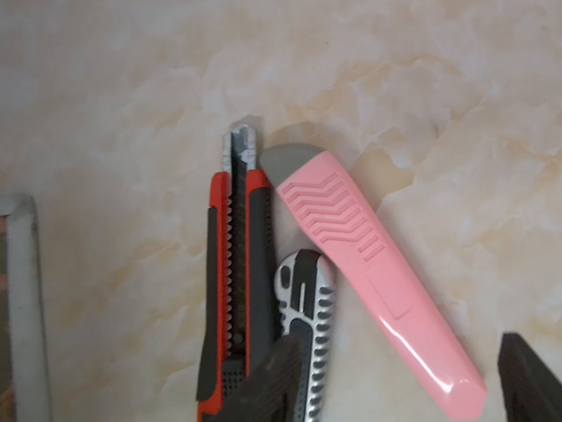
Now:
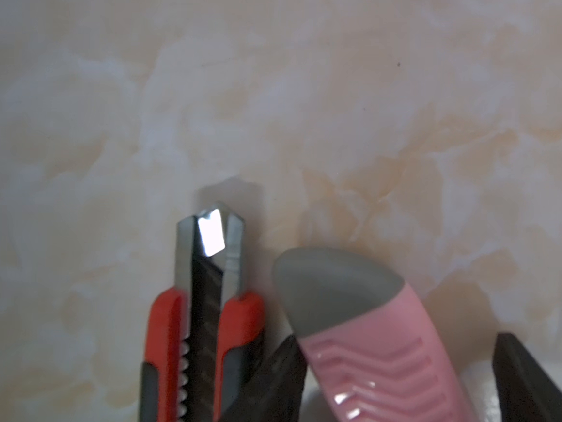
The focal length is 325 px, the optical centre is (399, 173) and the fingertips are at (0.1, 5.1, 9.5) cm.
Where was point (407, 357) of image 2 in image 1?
[330, 183]
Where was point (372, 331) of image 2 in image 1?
[309, 173]
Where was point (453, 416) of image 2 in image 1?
[361, 212]
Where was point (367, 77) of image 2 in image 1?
[312, 52]
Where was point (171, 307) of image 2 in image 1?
[221, 179]
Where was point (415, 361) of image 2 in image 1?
[335, 185]
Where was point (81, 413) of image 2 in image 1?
[173, 263]
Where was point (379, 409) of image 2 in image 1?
[321, 215]
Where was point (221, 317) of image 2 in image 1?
[246, 184]
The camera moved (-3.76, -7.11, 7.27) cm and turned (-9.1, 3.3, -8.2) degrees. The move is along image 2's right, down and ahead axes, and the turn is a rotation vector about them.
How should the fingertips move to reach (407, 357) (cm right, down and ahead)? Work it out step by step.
Same point in image 1: (330, 183)
Lens distortion: small
With the camera's turn undone = (330, 183) rotated by (9.1, -3.3, 8.2) degrees = (312, 119)
Shift in y = 119 - 357 = -238 px
Pixels from centre = 119 - 173 = -54 px
Depth = (focal length × move down - pixels from centre × move ahead) / shift = (325 × (-7.11) - (-54) × 7.27) / (-238) = (-2310.75 - (-392.58)) / (-238) = -1918.17 / (-238) = 8.1 cm
Right of the camera ≈ 0.2 cm
Down from the camera ≈ 4.3 cm
Offset = (right, down, depth) - fingertips = (0.2, 4.3, 8.1) - (0.1, 5.1, 9.5) = (0.1, -0.8, -1.4) cm
Between the fingers? maybe
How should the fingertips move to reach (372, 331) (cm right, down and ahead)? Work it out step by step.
Same point in image 1: (309, 173)
Lens distortion: small
With the camera's turn undone = (309, 173) rotated by (9.1, -3.3, 8.2) degrees = (292, 106)
Shift in y = 106 - 331 = -225 px
Pixels from centre = 106 - 173 = -67 px
Depth = (focal length × move down - pixels from centre × move ahead) / shift = (325 × (-7.11) - (-67) × 7.27) / (-225) = (-2310.75 - (-487.09)) / (-225) = -1823.66 / (-225) = 8.1 cm
Right of the camera ≈ -0.7 cm
Down from the camera ≈ 3.6 cm
Offset = (right, down, depth) - fingertips = (-0.7, 3.6, 8.1) - (0.1, 5.1, 9.5) = (-0.8, -1.5, -1.4) cm
Between the fingers? no
